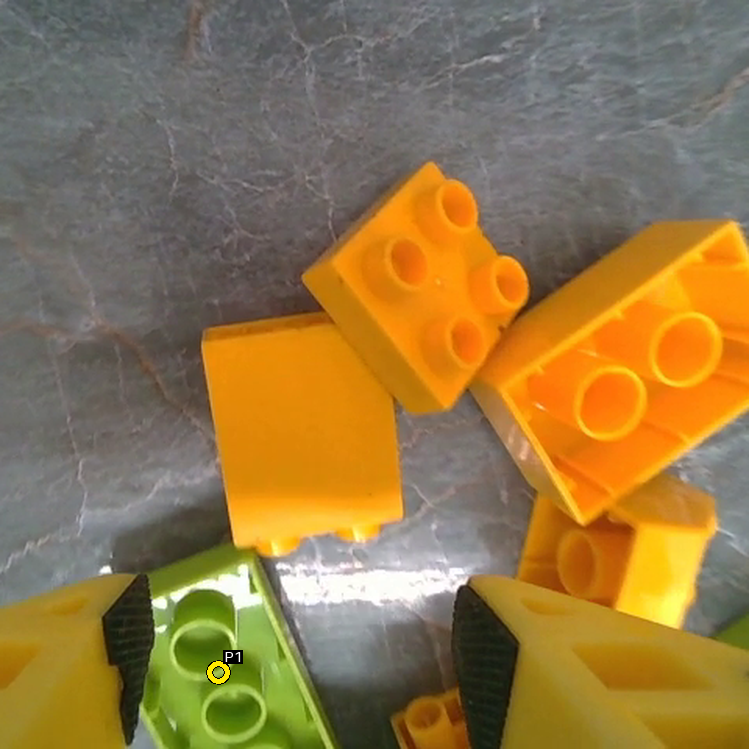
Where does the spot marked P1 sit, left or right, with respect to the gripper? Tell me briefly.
For the spot marked P1, it's left.
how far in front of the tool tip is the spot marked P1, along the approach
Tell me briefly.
About 0.012 m, forward only.
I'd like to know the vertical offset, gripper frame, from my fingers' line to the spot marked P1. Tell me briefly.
About 0.031 m down.
